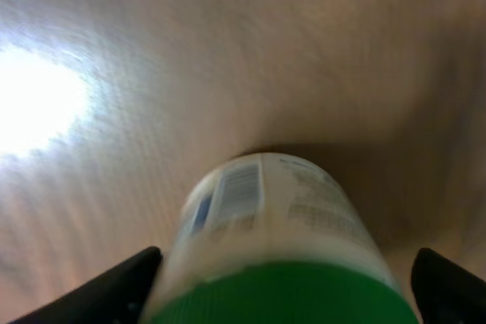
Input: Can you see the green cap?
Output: yep
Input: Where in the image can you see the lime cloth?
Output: No lime cloth in view, so I can't say.
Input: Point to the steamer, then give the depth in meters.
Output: I don't see any steamer in this image.
